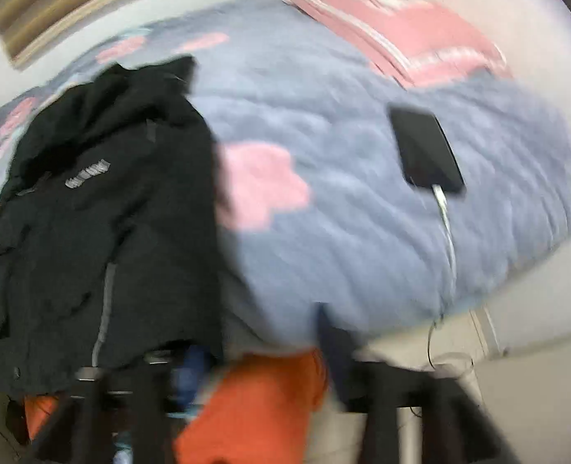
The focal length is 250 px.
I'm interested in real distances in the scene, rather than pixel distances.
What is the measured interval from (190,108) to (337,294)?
29.2 centimetres

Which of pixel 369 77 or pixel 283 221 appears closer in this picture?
pixel 283 221

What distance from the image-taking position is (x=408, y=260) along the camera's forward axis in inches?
7.83

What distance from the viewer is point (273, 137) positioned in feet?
0.908

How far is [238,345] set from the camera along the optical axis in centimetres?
19.0

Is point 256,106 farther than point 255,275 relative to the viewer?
Yes

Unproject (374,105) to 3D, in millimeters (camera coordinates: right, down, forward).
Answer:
(129, -180, 315)

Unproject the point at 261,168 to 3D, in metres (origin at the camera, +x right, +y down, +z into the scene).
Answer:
(-0.023, -0.064, 0.250)

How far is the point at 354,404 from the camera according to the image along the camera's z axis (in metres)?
0.060

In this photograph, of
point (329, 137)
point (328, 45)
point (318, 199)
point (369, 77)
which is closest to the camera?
point (318, 199)

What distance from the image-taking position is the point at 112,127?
0.289 metres

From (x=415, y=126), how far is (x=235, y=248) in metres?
0.280

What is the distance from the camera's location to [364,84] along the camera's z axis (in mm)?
346

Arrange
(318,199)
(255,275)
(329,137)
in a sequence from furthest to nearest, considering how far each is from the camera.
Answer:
(329,137)
(318,199)
(255,275)

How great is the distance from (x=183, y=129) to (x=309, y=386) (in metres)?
0.385

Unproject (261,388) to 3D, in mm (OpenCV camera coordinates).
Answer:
(-28, 194, 273)

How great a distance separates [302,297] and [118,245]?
177mm

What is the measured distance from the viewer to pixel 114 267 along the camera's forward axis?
0.190 metres

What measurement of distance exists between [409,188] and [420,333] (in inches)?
29.14

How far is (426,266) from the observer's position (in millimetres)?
197

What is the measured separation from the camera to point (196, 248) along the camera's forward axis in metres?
0.195

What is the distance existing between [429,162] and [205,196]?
248 mm

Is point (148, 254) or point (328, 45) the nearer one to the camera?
point (148, 254)
